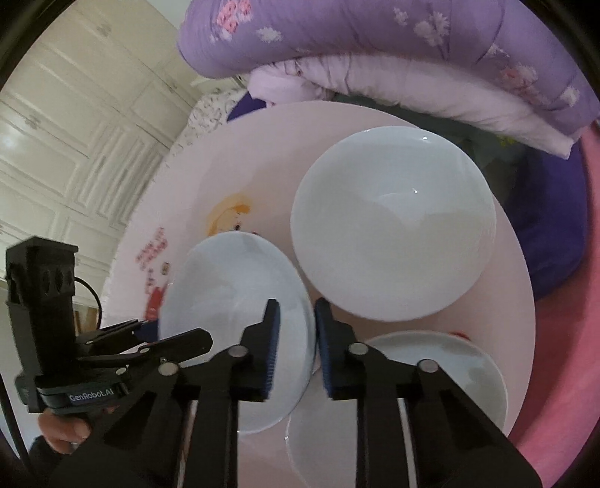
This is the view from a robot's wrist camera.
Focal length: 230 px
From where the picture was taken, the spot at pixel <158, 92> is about one thousand two hundred eight millimetres away.
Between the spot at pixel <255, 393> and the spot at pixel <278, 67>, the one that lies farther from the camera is the spot at pixel <278, 67>.
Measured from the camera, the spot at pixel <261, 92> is four hundred seventy-nine millimetres away.
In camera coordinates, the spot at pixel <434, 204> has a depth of one hundred twenty-five millimetres.
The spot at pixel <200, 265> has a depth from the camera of one hundred fifty-seven millimetres.
